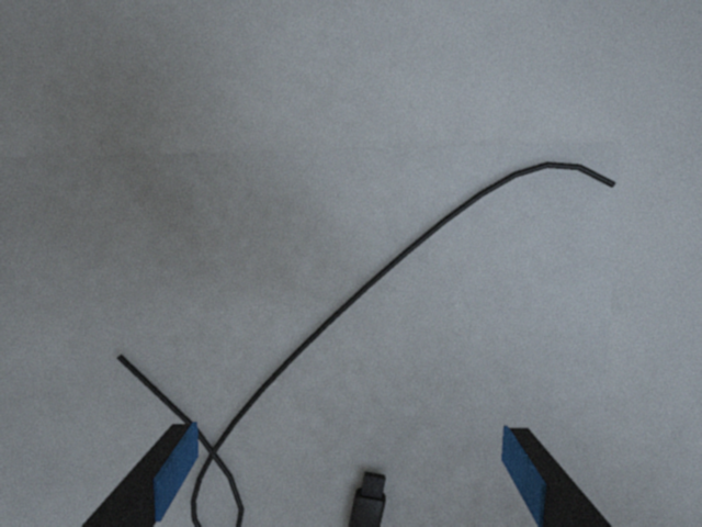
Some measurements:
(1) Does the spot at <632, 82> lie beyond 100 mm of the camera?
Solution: Yes
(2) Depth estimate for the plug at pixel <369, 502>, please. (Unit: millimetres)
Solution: 265
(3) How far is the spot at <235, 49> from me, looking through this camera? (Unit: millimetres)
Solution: 237
